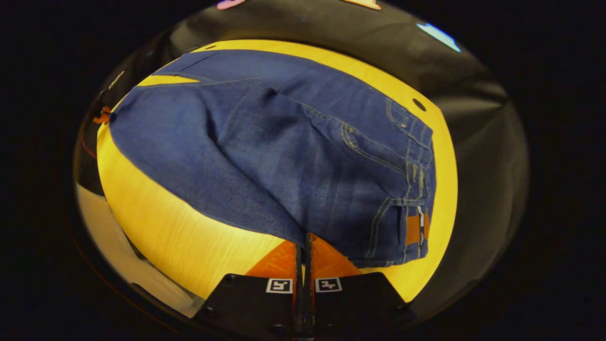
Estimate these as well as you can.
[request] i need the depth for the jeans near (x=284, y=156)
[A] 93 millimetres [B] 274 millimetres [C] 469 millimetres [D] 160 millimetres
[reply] [D]
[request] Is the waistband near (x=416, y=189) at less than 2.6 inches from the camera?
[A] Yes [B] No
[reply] [B]
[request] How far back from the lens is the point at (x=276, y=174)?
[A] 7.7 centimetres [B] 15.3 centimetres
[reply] [B]
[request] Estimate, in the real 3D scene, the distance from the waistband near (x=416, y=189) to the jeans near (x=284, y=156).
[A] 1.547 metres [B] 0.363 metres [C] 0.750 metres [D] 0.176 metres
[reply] [D]
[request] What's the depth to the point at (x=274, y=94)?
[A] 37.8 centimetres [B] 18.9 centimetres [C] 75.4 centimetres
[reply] [B]
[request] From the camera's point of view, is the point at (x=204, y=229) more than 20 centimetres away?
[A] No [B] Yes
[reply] [A]
